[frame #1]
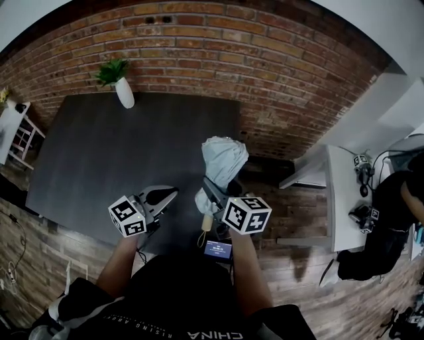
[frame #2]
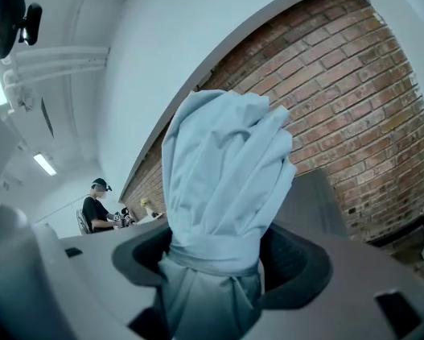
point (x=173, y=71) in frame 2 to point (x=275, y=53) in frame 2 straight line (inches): 19.7
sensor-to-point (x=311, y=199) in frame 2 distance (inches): 13.3
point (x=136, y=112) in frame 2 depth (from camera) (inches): 33.0
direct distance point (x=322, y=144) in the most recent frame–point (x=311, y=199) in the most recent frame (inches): 10.3
